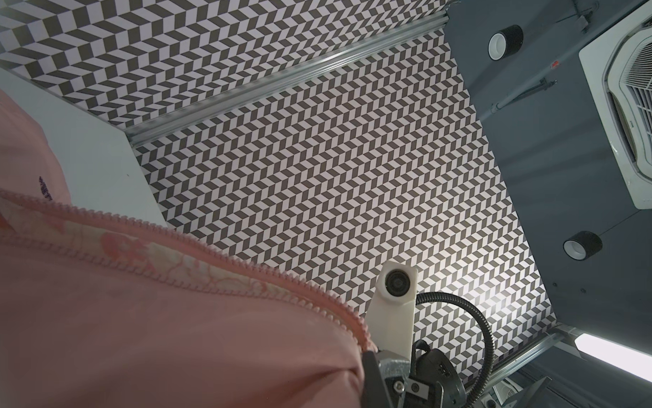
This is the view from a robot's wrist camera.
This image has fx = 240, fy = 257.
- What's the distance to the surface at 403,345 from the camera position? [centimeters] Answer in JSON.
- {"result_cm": 18.7}
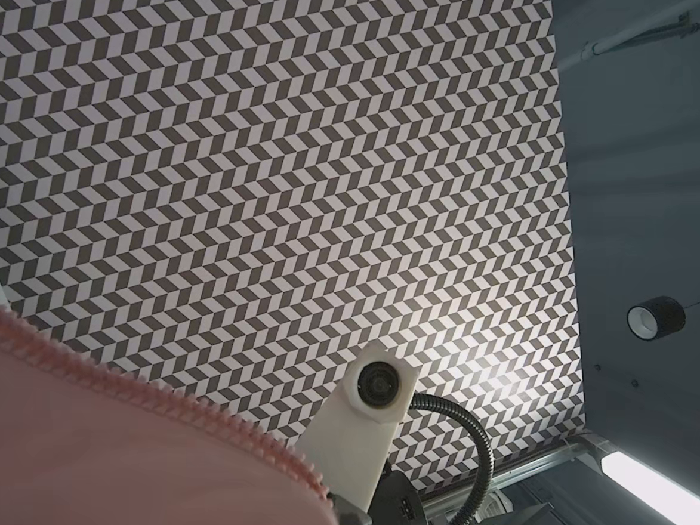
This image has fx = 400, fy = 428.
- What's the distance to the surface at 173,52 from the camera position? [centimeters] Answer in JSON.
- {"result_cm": 58.2}
